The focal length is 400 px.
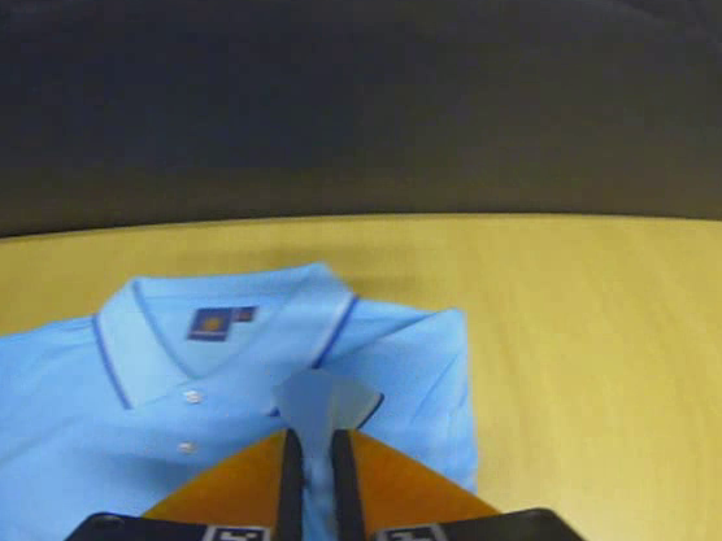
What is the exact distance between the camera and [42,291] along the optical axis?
277 millimetres

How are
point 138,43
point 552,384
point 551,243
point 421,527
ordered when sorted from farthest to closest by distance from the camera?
point 551,243 > point 552,384 > point 138,43 > point 421,527

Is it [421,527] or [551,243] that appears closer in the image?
[421,527]

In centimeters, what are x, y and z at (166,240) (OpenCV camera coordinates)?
(-17.2, -3.3, 32.2)

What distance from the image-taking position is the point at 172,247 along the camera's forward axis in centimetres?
31.6

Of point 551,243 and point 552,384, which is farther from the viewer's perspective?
point 551,243

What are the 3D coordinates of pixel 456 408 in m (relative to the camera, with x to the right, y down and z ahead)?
(0.057, 0.088, 0.208)

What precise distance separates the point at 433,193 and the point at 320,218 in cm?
9.9

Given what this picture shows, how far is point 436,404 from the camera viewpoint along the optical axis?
0.687 ft

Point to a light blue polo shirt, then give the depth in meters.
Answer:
(66, 443), 0.175 meters

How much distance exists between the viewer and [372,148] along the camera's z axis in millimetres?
254

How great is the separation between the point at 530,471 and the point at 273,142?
279mm

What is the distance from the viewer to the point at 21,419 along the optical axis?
17.9cm

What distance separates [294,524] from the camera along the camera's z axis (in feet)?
0.241

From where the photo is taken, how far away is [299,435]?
14.1 centimetres

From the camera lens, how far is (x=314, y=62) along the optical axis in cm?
18.4

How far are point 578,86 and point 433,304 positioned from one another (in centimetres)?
20.2

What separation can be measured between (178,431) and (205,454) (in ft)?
0.081
